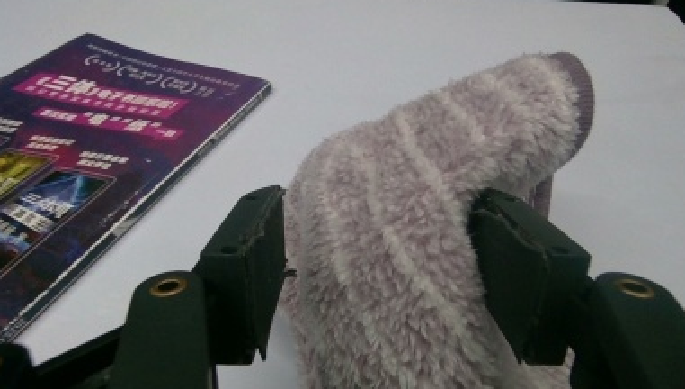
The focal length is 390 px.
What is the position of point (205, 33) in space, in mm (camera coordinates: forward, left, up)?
(355, 123, 145)

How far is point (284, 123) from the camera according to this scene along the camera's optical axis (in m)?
0.255

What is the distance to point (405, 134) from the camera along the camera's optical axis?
12.3 cm

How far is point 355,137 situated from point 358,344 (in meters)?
0.072

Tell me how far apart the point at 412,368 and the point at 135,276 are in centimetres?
14.7

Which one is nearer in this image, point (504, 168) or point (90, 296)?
point (504, 168)

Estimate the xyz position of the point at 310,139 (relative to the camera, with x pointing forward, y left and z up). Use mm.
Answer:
(242, 20, 34)

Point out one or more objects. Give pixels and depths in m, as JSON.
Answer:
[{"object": "purple magazine", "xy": [72, 141], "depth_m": 0.240}, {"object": "fuzzy pink-and-white striped sock", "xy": [414, 222], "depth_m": 0.095}]

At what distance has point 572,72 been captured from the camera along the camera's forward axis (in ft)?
0.377

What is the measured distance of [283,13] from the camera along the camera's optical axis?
1.245 ft

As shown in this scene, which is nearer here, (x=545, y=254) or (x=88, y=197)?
(x=545, y=254)

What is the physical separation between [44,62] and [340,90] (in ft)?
0.776

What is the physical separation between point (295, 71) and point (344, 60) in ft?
0.130

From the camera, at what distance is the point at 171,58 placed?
324 millimetres

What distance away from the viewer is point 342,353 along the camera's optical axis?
3.48 inches

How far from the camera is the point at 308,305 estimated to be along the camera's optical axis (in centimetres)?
10.0

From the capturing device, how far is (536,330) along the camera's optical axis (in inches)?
2.88

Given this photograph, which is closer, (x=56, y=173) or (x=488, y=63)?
(x=56, y=173)
